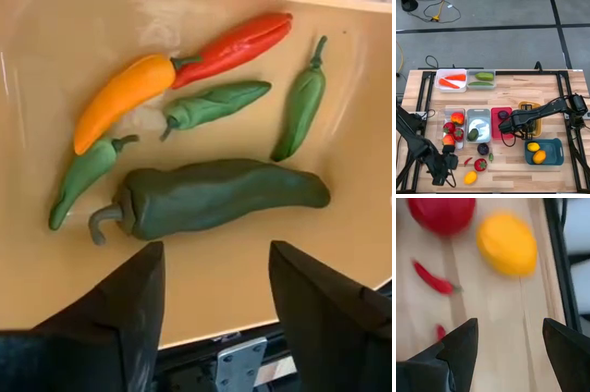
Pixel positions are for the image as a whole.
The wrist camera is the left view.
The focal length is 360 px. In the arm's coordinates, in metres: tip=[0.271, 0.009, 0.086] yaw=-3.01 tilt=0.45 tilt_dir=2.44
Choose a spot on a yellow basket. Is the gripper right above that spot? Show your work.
Yellow basket: pixel (375, 273)
Where the gripper would land: (151, 129)
Error right in the image ≈ 0.106 m
Error up in the image ≈ -0.070 m
Image right, in the arm's axes = (cos(yaw), sin(yaw)) = (cos(-3.01), sin(-3.01)) = (-0.991, -0.131)
Image up, in the arm's axes = (-sin(yaw), cos(yaw)) = (0.131, -0.991)
Move = error right · image right + error up · image up = 0.106 · (-0.991, -0.131) + (-0.070) · (0.131, -0.991) = (-0.114, 0.055) m
Goal = tip + move = (0.271, 0.009) + (-0.114, 0.055) = (0.157, 0.064) m
Length of the move = √((-0.114)² + 0.055²) = 0.127 m
Lined up (within 0.02 m)? 0.127 ≥ 0.02, so no
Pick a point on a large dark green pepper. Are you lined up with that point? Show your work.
Large dark green pepper: pixel (212, 198)
Where the gripper would land: (151, 129)
Error right in the image ≈ 0.022 m
Error up in the image ≈ -0.028 m
Image right, in the arm's axes = (cos(yaw), sin(yaw)) = (cos(-3.01), sin(-3.01)) = (-0.991, -0.131)
Image up, in the arm's axes = (-sin(yaw), cos(yaw)) = (0.131, -0.991)
Move = error right · image right + error up · image up = 0.022 · (-0.991, -0.131) + (-0.028) · (0.131, -0.991) = (-0.025, 0.025) m
Goal = tip + move = (0.271, 0.009) + (-0.025, 0.025) = (0.246, 0.034) m
Length of the move = √((-0.025)² + 0.025²) = 0.035 m
Lined up (within 0.02 m)? 0.035 ≥ 0.02, so no
